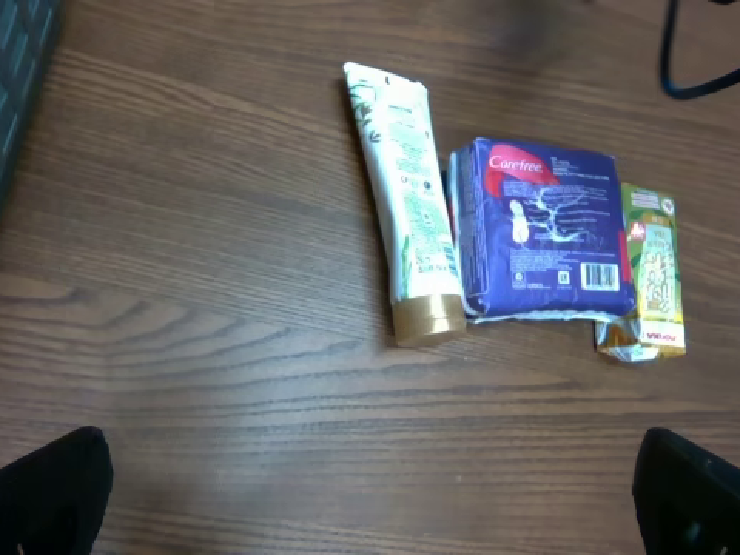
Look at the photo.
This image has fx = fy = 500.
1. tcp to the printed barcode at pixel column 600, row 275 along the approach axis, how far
25cm
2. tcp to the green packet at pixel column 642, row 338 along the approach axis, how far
24cm
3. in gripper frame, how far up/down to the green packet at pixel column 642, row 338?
Down: 13cm
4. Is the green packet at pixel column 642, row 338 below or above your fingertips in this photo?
Above
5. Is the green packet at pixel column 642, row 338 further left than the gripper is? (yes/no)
No
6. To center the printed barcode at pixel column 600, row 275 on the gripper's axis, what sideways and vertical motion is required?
Right: 17cm, down: 8cm
